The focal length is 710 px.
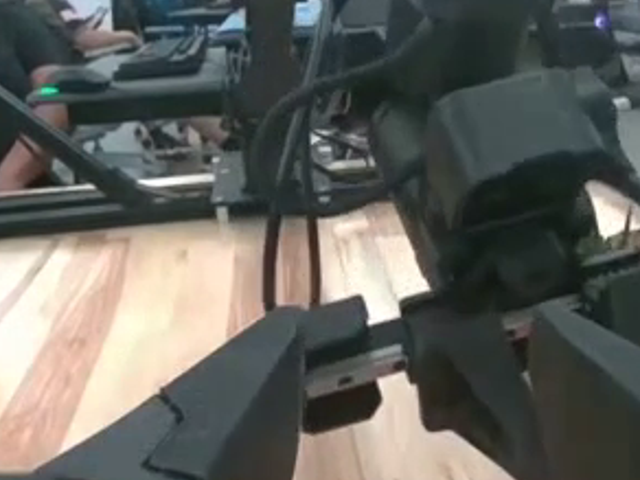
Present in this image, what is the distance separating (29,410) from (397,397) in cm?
23.0

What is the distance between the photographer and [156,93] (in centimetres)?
124.3

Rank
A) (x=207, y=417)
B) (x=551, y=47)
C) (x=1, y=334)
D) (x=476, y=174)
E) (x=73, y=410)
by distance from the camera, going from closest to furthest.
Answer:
(x=207, y=417) < (x=476, y=174) < (x=551, y=47) < (x=73, y=410) < (x=1, y=334)

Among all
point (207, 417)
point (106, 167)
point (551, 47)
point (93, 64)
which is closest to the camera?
point (207, 417)

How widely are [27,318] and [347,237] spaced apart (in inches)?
11.40

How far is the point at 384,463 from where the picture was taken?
15.08 inches

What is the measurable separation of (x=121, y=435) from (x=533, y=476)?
0.187m

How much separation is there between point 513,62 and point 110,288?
1.495 feet

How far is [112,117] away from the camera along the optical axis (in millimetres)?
1256

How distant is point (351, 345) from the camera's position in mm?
241

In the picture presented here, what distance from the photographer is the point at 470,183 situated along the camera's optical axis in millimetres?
215

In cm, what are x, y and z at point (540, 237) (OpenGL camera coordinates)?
(7.7, 0.1, -24.5)

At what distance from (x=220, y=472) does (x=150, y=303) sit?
1.781ft

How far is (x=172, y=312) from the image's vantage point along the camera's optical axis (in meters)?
0.573

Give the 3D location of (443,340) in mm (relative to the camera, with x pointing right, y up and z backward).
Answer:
(41, -33, -234)

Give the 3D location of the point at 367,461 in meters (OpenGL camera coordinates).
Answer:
(0.026, -0.118, -0.386)

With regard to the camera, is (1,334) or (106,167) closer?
(1,334)

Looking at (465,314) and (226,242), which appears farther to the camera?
(226,242)

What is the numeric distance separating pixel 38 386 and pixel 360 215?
0.370m

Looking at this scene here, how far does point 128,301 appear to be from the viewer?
597 millimetres

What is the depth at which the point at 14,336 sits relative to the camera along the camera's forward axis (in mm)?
555

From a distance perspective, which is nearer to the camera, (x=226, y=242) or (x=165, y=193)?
(x=226, y=242)

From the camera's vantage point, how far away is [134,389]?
0.471 m
